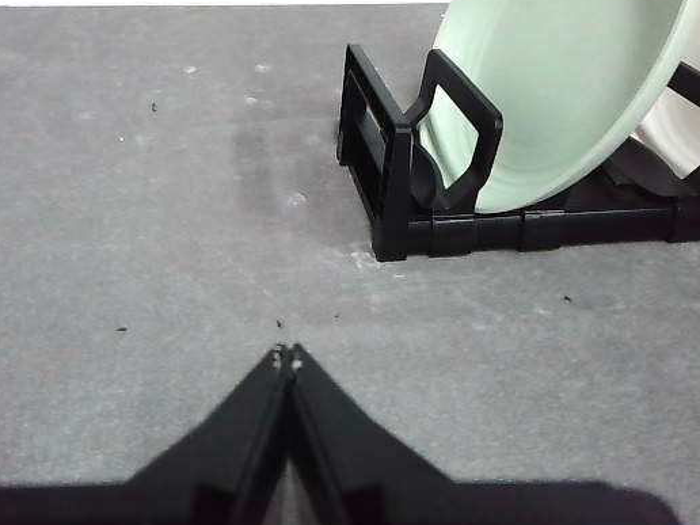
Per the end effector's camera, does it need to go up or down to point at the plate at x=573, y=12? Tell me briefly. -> Direction: up.
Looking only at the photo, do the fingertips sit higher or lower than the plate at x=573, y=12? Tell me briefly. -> In the photo, the fingertips appear lower than the plate at x=573, y=12.
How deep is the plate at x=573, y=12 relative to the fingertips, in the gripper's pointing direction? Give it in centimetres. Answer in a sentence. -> It's 24 centimetres.
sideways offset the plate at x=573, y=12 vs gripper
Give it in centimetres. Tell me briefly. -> Around 15 centimetres right.
